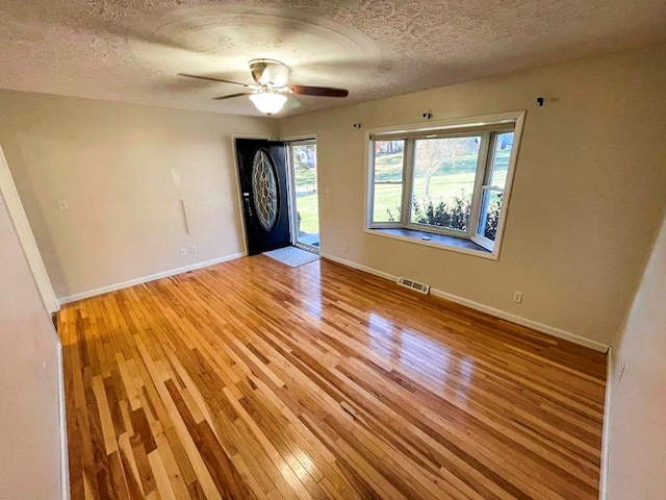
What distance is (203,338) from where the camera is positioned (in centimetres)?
253

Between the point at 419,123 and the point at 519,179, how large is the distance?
1.18m

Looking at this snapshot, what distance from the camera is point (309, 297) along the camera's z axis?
3271 millimetres

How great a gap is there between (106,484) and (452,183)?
3.93 m

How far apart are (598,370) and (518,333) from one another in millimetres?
566

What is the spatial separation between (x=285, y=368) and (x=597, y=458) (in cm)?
198

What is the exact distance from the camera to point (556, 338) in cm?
246

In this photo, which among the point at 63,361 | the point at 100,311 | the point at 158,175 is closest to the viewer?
the point at 63,361

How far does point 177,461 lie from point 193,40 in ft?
8.02

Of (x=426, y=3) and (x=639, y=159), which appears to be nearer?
(x=426, y=3)

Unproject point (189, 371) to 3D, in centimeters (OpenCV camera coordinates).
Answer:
(-115, 97, 212)

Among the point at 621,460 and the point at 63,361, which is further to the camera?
the point at 63,361

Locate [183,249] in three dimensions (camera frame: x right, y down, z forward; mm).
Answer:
(-2274, -8, 4043)

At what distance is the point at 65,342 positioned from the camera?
98.0 inches

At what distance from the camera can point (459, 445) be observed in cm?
155

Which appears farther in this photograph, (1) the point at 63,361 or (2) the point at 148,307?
(2) the point at 148,307

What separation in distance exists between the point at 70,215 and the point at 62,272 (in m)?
0.69

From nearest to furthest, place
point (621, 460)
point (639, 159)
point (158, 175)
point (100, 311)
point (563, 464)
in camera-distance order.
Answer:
point (621, 460) → point (563, 464) → point (639, 159) → point (100, 311) → point (158, 175)

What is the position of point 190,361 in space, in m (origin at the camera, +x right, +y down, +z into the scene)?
(-1.19, 0.94, 2.23)

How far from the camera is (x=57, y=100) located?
2811 mm

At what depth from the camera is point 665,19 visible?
4.58ft

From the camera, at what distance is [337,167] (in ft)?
12.9

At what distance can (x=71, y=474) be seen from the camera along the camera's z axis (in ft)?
4.67
